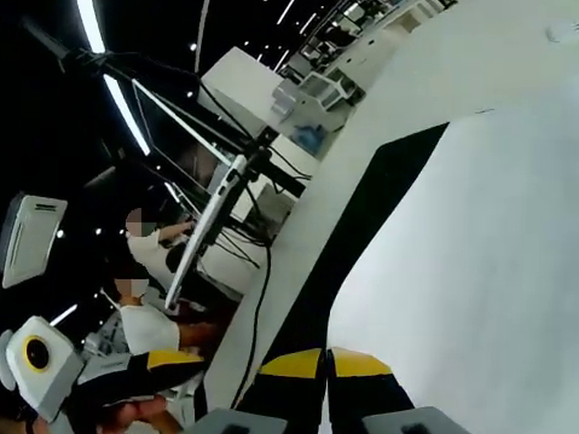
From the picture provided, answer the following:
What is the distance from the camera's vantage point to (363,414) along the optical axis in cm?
5.5

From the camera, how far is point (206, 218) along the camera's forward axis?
14.59 inches

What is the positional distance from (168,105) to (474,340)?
44.9 cm

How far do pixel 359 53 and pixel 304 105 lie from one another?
51.94 inches

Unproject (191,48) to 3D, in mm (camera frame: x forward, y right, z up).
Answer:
(3102, -1579, 2597)

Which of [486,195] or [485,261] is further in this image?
[486,195]

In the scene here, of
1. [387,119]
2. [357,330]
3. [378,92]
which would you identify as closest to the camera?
[357,330]

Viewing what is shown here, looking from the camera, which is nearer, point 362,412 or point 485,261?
point 362,412

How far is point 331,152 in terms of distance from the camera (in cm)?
48.0

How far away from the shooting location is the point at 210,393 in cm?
31.4

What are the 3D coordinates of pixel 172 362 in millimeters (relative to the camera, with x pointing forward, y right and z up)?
(146, -87, -99)

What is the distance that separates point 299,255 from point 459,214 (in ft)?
0.710

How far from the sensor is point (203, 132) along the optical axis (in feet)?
1.220

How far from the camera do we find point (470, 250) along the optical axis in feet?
0.375

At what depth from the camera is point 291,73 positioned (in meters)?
4.426

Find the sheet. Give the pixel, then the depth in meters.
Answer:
(503,259), 0.092 meters

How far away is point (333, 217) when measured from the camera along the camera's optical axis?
0.306 metres

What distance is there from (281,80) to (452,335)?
4.694 m
